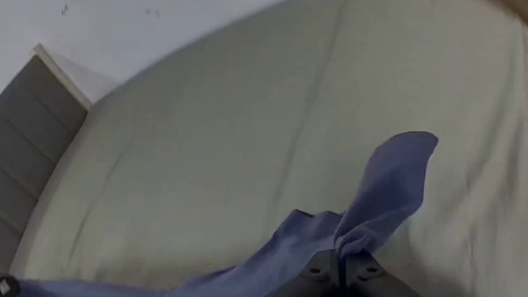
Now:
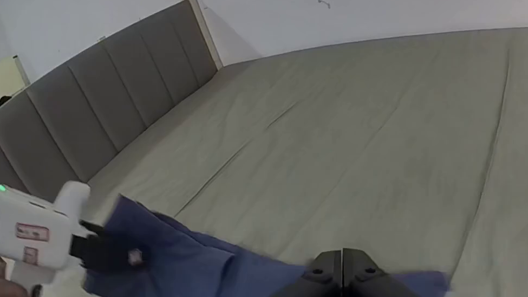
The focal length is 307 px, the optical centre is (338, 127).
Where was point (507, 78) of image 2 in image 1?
[330, 44]
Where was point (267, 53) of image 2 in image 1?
[124, 79]
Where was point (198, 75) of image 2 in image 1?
[67, 124]
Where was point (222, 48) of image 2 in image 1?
[85, 87]
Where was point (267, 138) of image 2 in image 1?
[108, 191]
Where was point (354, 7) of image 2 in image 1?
[184, 5]
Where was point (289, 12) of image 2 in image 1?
[127, 31]
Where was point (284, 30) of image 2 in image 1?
[129, 51]
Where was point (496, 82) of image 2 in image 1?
[317, 53]
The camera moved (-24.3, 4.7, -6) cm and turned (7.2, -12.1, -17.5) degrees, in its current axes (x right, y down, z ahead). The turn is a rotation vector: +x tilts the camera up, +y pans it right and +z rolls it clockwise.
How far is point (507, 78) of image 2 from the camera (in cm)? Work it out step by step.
In image 1: (330, 44)
Lens distortion: too large to triangulate
Depth by eye ~ 62.3 cm
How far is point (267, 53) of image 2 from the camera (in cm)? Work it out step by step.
In image 1: (124, 79)
Lens distortion: too large to triangulate
Depth by eye ~ 128.0 cm
